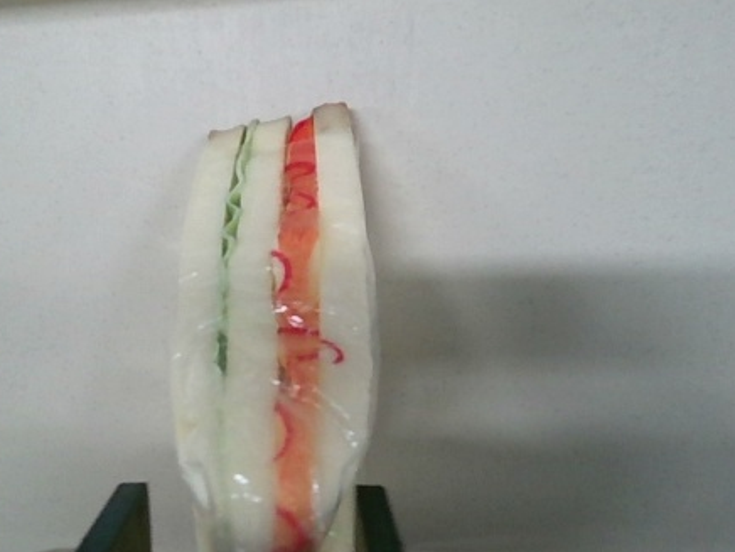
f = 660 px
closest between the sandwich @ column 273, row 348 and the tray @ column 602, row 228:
the sandwich
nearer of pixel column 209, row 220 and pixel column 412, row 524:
pixel column 209, row 220
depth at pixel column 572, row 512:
0.23 metres
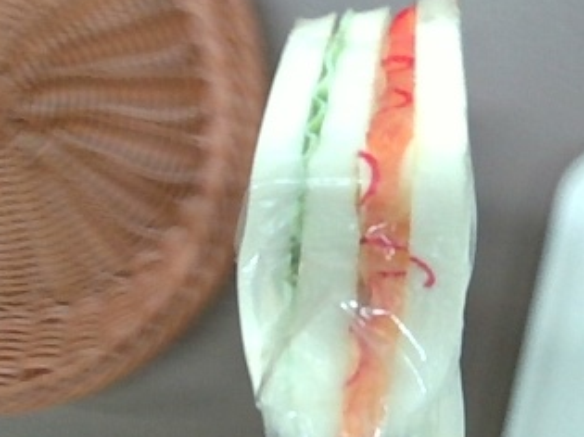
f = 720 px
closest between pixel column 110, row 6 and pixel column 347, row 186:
pixel column 347, row 186
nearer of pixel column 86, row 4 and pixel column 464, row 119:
pixel column 464, row 119
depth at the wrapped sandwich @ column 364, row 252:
0.14 metres
